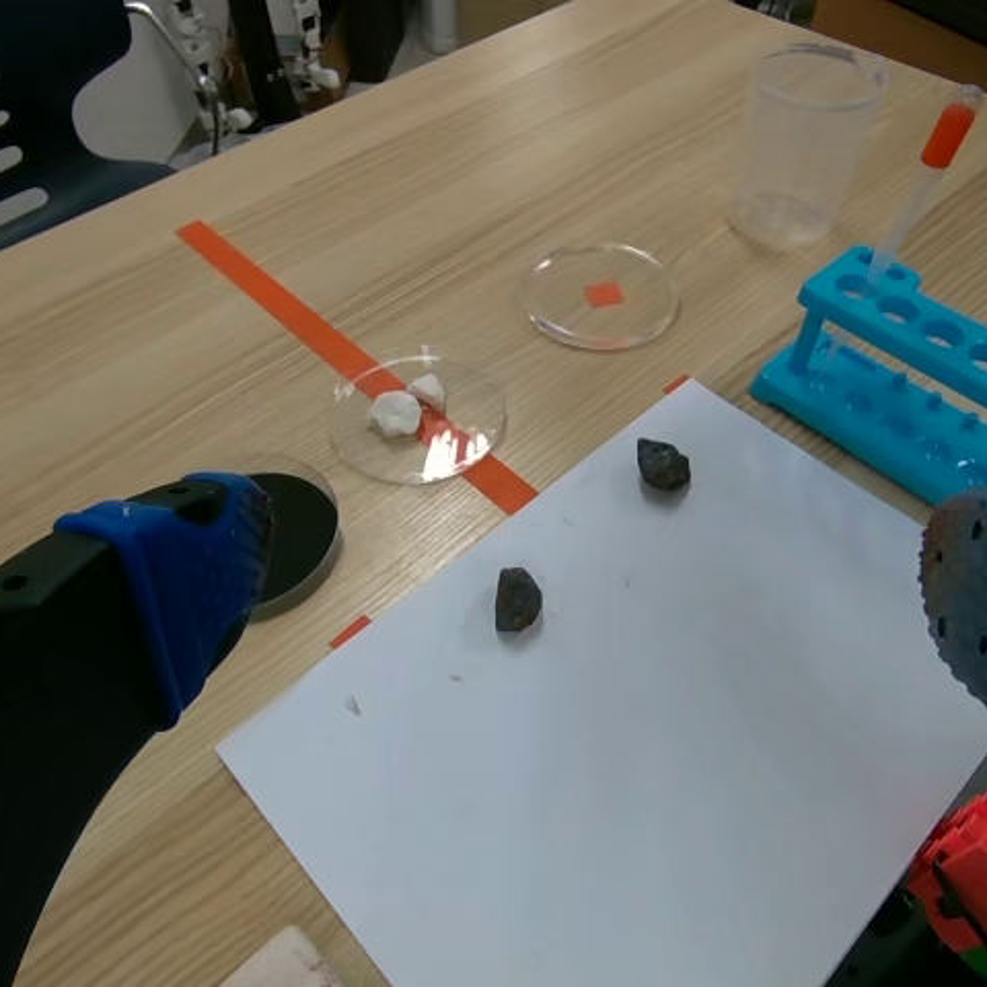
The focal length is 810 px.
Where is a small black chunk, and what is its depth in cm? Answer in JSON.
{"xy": [519, 607], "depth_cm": 34.1}
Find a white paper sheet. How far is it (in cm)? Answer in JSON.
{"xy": [677, 786], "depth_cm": 30.5}
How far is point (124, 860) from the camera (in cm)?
29.1
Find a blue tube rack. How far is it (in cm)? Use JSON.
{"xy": [934, 447], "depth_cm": 38.8}
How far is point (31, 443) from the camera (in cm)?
41.6
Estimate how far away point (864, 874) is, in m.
0.286
